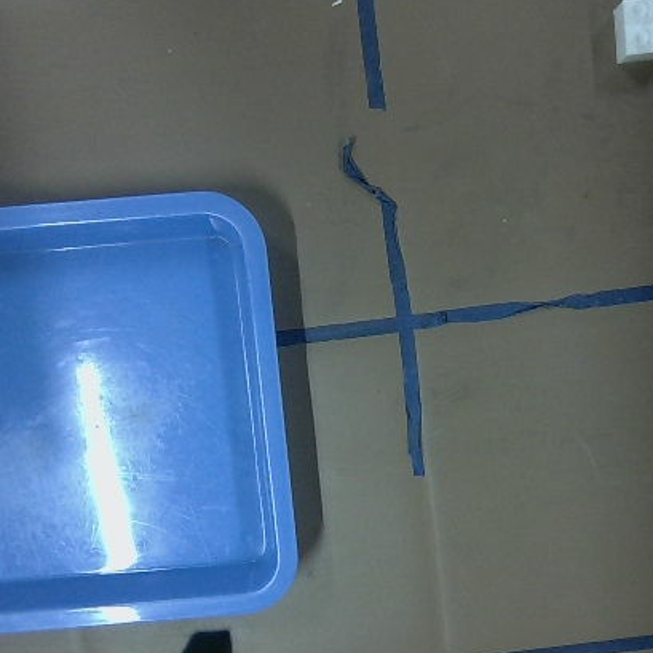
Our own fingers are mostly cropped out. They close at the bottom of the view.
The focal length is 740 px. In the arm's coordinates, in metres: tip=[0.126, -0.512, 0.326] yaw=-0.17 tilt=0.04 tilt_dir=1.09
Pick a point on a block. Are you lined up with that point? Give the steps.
Block: pixel (645, 21)
Spot straight below the gripper: (413, 427)
Gap right in the picture ~ 0.142 m
Gap up in the picture ~ 0.244 m
Picture right, in the arm's axes = (cos(yaw), sin(yaw)) = (cos(-0.17), sin(-0.17)) = (0.986, -0.169)
Picture up, in the arm's axes = (-sin(yaw), cos(yaw)) = (0.169, 0.986)
Move = gap right * picture right + gap up * picture up = 0.142 * (0.986, -0.169) + 0.244 * (0.169, 0.986) = (0.181, 0.217) m
Goal = tip + move = (0.126, -0.512) + (0.181, 0.217) = (0.307, -0.295) m
Length of the move = sqrt(0.181**2 + 0.217**2) = 0.283 m
Lined up (within 0.02 m)? 0.283 >= 0.02, so no
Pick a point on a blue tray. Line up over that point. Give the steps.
Blue tray: pixel (88, 468)
Spot straight below the gripper: (413, 427)
Gap right in the picture ~ -0.214 m
Gap up in the picture ~ -0.022 m
Picture right, in the arm's axes = (cos(yaw), sin(yaw)) = (cos(-0.17), sin(-0.17)) = (0.986, -0.169)
Picture up, in the arm's axes = (-sin(yaw), cos(yaw)) = (0.169, 0.986)
Move = gap right * picture right + gap up * picture up = -0.214 * (0.986, -0.169) + (-0.022) * (0.169, 0.986) = (-0.215, 0.014) m
Goal = tip + move = (0.126, -0.512) + (-0.215, 0.014) = (-0.089, -0.498) m
Length of the move = sqrt((-0.215)**2 + 0.014**2) = 0.215 m
Lined up already (within 0.02 m)? 0.215 >= 0.02, so no
